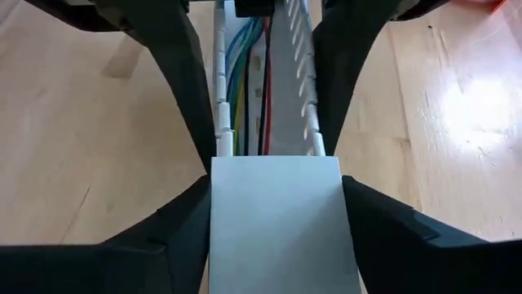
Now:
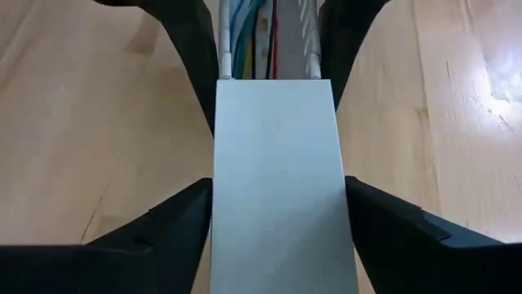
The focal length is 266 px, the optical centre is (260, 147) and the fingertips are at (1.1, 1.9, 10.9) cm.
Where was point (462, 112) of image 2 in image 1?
[442, 142]
